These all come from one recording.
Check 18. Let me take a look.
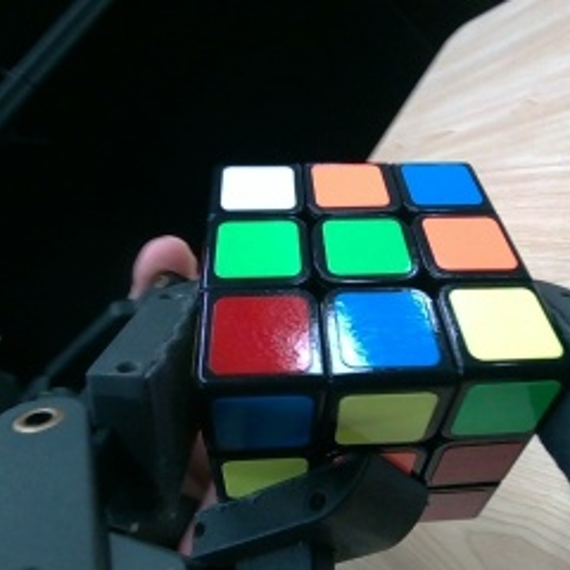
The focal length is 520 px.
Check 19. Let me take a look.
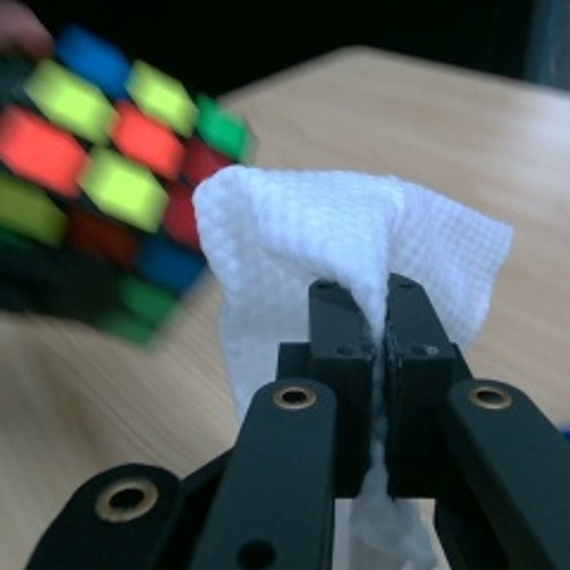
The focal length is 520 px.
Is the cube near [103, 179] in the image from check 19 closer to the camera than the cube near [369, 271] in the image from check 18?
no

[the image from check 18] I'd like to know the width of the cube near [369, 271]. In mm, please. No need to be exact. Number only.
54

